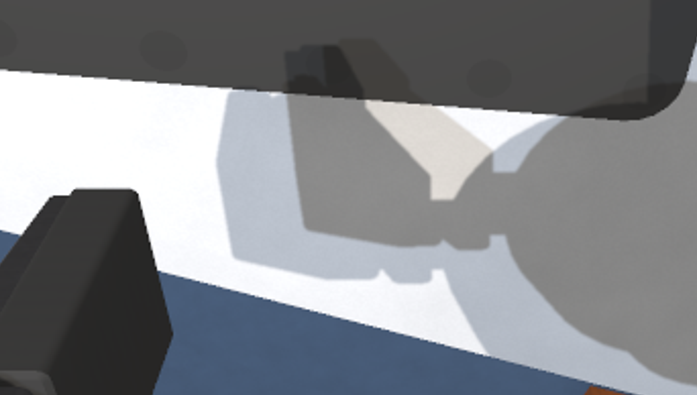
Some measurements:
pixel (506, 11) distance to camera (cm) ... 16.7
lens-to-pixel (689, 58) distance (cm) ... 17.0
distance from camera to pixel (400, 212) (cm) ... 20.5
